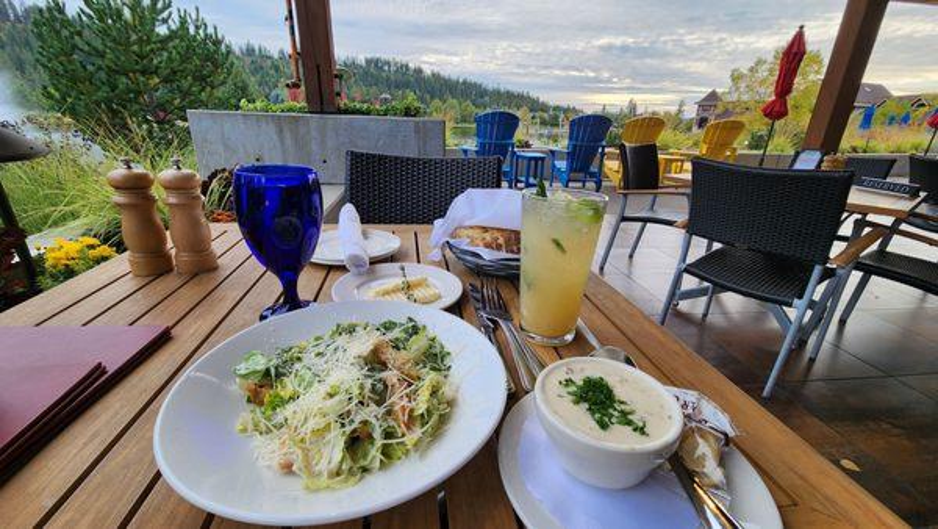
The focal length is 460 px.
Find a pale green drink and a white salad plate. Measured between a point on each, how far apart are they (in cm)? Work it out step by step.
Pale green drink: at (557, 260), depth ≈ 48.6 cm
White salad plate: at (391, 274), depth ≈ 62.9 cm
Offset across the image ≈ 20.0 cm
Depth offset = 62.9 − 48.6 = 14.3 cm
Total distance = √(offset across the image² + depth offset²) = √(20.0² + 14.3²) = 24.6 cm
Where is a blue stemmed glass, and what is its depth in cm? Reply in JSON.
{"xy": [280, 223], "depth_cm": 47.3}
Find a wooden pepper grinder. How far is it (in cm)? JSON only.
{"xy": [139, 221], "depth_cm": 58.5}
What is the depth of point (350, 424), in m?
0.333
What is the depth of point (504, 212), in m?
0.686
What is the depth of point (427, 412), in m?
0.346
